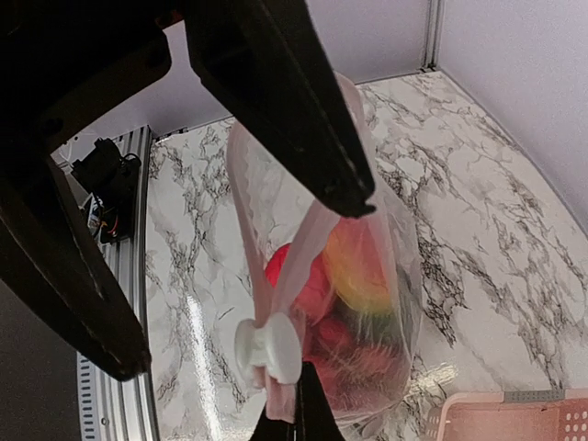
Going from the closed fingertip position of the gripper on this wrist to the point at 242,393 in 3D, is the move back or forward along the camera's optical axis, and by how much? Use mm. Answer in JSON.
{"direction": "forward", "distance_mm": 246}

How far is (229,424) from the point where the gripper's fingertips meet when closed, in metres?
0.305

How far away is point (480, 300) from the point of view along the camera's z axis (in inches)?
13.98

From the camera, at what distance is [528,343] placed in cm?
30.7

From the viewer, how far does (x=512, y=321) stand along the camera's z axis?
0.330m

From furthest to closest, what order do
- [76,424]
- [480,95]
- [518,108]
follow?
[480,95]
[518,108]
[76,424]

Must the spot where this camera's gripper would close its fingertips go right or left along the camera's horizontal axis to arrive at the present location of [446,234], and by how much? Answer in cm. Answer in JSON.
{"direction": "right", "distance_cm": 22.9}

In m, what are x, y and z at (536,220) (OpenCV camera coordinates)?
(0.402, 0.003, 0.402)

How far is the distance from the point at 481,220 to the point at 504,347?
195 mm

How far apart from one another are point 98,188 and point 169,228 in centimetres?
15.2

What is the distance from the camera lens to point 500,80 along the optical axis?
0.506 meters

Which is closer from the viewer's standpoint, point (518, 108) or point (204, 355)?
point (204, 355)

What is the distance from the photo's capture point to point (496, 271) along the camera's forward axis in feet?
1.220

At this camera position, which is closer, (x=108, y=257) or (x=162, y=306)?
(x=162, y=306)

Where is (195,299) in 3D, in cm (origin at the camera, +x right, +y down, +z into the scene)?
(-12.7, 11.4, 42.0)

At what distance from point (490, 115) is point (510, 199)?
241 mm

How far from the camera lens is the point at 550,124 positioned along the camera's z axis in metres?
0.415

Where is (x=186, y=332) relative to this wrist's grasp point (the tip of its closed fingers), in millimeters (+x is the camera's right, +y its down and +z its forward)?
(-135, 101, 300)

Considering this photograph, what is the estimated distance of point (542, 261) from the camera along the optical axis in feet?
1.193

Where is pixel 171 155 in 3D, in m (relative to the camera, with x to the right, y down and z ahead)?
(-0.233, -0.126, 0.606)

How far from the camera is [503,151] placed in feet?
1.609

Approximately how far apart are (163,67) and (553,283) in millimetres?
517

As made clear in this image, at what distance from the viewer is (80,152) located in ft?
1.387

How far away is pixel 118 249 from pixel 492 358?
23.14 inches

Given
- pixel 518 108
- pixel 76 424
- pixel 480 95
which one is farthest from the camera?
pixel 480 95

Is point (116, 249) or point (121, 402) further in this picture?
point (116, 249)

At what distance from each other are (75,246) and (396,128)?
0.583 m
